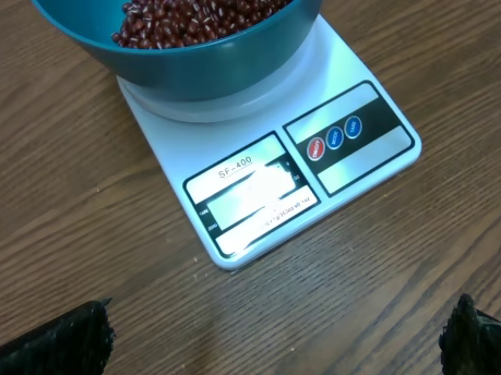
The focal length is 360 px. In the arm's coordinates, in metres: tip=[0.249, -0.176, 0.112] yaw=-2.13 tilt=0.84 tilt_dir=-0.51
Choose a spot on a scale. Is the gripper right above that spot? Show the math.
Scale: at (294, 173)
Spot straight below the gripper: (293, 331)
Gap right in the picture ≈ 0.001 m
Gap up in the picture ≈ 0.093 m
Picture right, in the arm's axes = (cos(yaw), sin(yaw)) = (cos(-2.13), sin(-2.13)) = (-0.531, -0.848)
Picture up, in the arm's axes = (-sin(yaw), cos(yaw)) = (0.848, -0.531)
Move = gap right × picture right + gap up × picture up = 0.001 × (-0.531, -0.848) + 0.093 × (0.848, -0.531) = (0.078, -0.050) m
New position = tip + move = (0.249, -0.176) + (0.078, -0.050) = (0.327, -0.226) m
Length of the move = √(0.078² + (-0.050)²) = 0.093 m
Lined up (within 0.02 m)? 0.093 ≥ 0.02, so no
